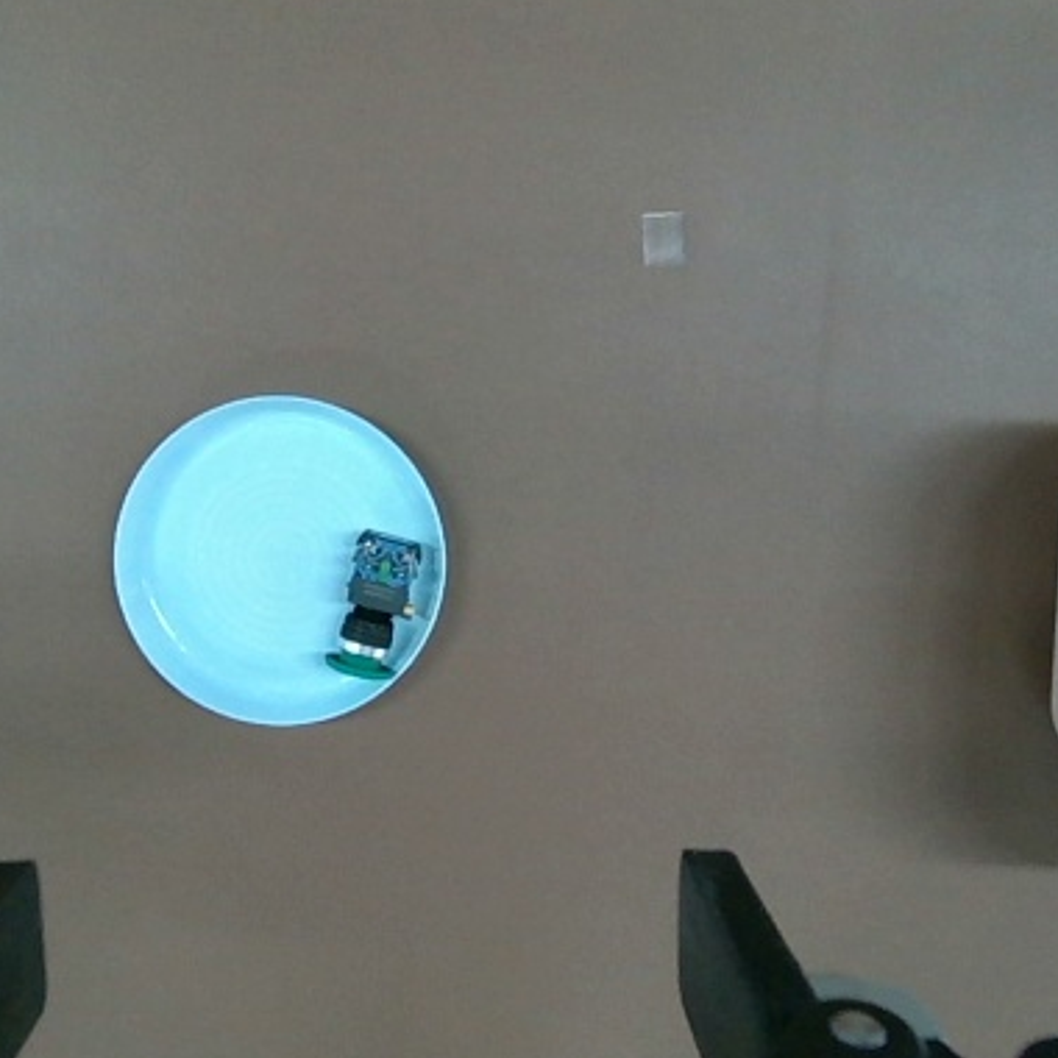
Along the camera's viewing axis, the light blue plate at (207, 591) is 0.613 m out.
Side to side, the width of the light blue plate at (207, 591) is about 0.185 m.
